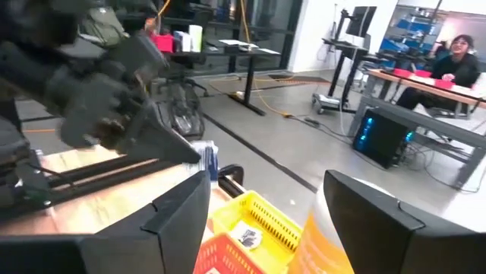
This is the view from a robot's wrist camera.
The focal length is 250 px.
- How big is the sideways gap from the hand to the red-orange basket @ 222,257, and which way?
Options: 5.4 cm to the right | 5.4 cm to the left
- 5.4 cm to the left
- For alignment with the yellow basket @ 250,209, how should the TCP move sideways and vertically in the tool frame?
Options: 0.5 cm to the left, then 26.5 cm up | 0.5 cm to the left, then 26.5 cm down
- 0.5 cm to the left, then 26.5 cm down
- up or down in the cam view to aim at the red-orange basket @ 222,257
Options: up | down
- down
- How far ahead of the fingertips, along the gripper's axis, is the red-orange basket @ 222,257?
Options: 5.5 cm | 21.6 cm | 10.9 cm | 2.8 cm
- 21.6 cm
